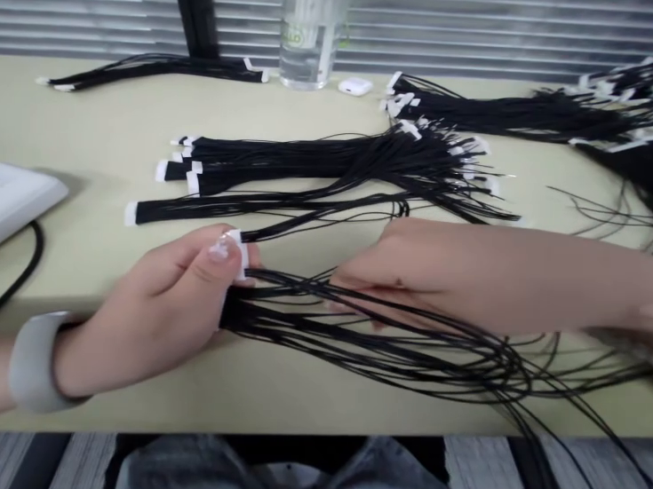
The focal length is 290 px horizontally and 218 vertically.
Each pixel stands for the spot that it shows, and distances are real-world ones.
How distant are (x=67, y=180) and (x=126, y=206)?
81 millimetres

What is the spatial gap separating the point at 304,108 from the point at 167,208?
284mm

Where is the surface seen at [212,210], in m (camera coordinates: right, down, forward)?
(-0.100, -0.039, 0.241)

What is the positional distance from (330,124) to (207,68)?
9.78 inches

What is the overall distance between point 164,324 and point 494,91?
0.638 meters

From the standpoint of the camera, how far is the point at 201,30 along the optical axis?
0.377m

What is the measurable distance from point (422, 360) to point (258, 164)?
9.84 inches

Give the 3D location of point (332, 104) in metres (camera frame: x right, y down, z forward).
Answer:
(0.008, -0.268, 0.400)

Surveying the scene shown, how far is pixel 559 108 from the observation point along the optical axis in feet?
1.371

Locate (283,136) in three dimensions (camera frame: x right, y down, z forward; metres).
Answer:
(-0.052, -0.177, 0.338)

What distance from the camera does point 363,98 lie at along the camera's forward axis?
41.7cm

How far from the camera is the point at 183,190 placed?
9.75 inches

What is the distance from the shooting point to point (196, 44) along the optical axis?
1.280 feet

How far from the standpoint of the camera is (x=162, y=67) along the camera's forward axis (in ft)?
1.230

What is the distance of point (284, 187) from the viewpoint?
0.274 metres

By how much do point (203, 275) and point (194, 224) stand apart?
4.92 inches

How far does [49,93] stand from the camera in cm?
30.5

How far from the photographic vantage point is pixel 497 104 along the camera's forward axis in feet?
1.342
